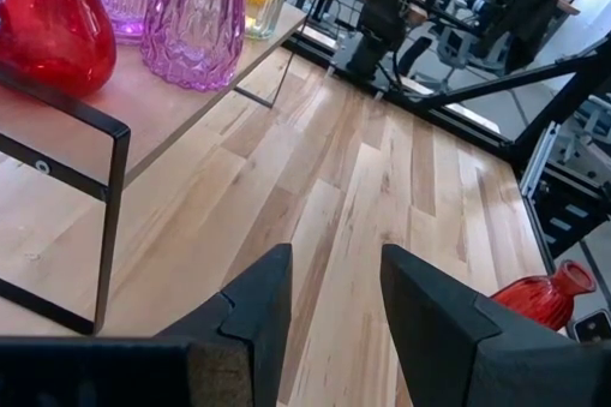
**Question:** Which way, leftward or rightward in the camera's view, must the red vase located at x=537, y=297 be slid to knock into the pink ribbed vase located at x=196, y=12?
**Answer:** leftward

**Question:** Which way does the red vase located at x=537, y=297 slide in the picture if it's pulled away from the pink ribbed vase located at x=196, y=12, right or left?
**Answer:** right

